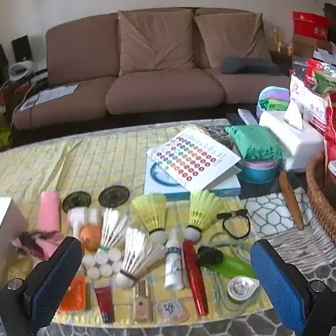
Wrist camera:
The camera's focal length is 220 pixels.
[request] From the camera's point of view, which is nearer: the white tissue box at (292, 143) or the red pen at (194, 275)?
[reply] The red pen is nearer.
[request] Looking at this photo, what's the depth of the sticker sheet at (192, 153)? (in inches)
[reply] Looks like 17.5 inches.
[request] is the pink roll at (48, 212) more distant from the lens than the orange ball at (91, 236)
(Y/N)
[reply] Y
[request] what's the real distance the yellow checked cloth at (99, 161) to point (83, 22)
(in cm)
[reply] About 143.4 centimeters.
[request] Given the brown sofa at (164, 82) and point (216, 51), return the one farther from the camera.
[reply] Point (216, 51) is deeper.
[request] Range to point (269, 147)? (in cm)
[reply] It's about 41.0 centimeters away.
